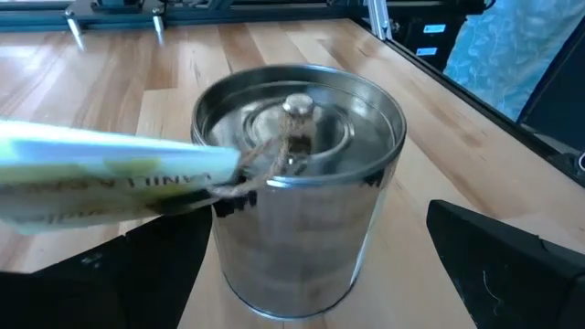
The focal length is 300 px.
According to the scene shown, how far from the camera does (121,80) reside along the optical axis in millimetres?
305

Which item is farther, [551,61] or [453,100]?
[551,61]

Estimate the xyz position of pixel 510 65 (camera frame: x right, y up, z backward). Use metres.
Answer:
(1.422, 0.669, -1.926)

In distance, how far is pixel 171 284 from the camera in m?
0.079

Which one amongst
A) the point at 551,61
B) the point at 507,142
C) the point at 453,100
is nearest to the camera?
the point at 507,142

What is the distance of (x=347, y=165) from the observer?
0.304ft

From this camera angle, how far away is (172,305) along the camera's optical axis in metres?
0.081

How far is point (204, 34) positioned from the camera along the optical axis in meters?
0.422

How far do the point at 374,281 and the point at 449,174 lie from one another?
11.2cm

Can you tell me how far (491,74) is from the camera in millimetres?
2055

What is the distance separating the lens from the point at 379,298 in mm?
145

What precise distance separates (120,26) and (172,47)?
0.111 metres

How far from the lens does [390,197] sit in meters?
0.196

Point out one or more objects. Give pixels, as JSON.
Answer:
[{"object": "pale paper tag", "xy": [111, 184]}]

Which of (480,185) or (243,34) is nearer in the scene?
(480,185)

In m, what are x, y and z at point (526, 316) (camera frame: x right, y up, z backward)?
(0.054, -0.035, -0.068)

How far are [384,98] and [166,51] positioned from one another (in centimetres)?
34.8
